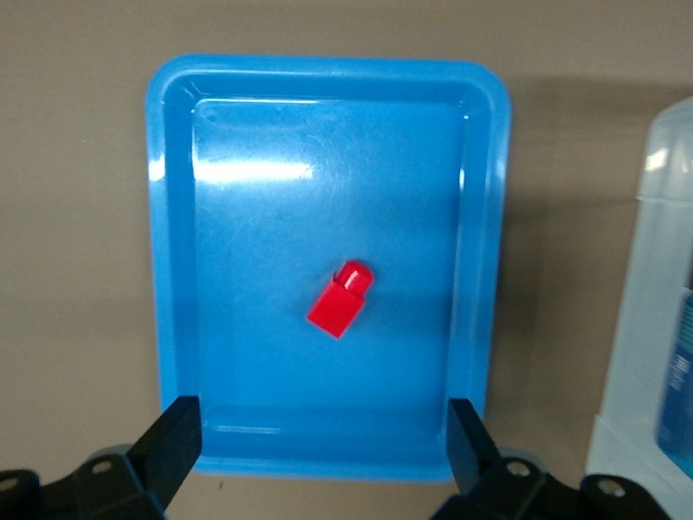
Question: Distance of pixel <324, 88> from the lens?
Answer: 30.8 centimeters

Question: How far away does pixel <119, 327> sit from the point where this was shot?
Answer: 36.1 centimeters

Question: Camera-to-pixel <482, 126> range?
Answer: 30.8 centimeters

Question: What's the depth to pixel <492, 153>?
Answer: 30.4 centimeters

